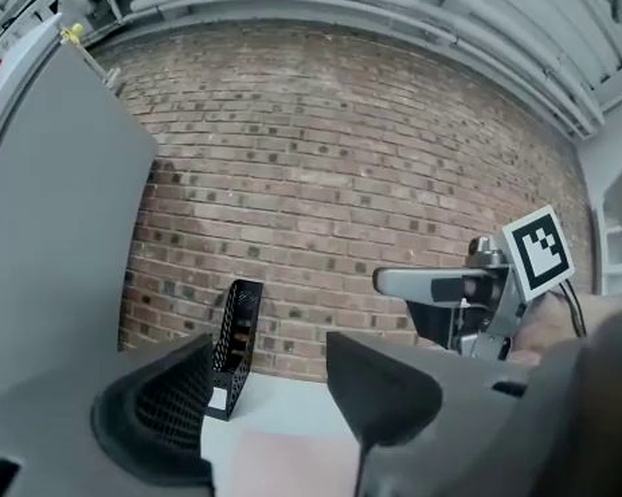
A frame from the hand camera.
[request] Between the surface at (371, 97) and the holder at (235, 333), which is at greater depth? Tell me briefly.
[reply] Farther: the surface at (371, 97)
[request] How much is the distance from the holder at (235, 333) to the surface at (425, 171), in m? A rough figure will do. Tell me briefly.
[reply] That's roughly 0.93 m.
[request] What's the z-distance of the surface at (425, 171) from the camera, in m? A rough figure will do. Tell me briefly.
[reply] The surface at (425, 171) sits about 0.77 m away.
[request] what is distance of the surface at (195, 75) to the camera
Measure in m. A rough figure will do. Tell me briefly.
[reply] It's roughly 0.67 m from the lens.
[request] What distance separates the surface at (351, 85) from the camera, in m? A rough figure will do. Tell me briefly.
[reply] I'd say 0.77 m.
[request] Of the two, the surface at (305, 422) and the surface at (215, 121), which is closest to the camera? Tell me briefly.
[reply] The surface at (305, 422), I think.
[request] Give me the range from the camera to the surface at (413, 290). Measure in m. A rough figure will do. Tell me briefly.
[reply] That's 0.17 m.
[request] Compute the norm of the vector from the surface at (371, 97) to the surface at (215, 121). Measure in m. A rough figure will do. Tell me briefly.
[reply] ~0.68 m
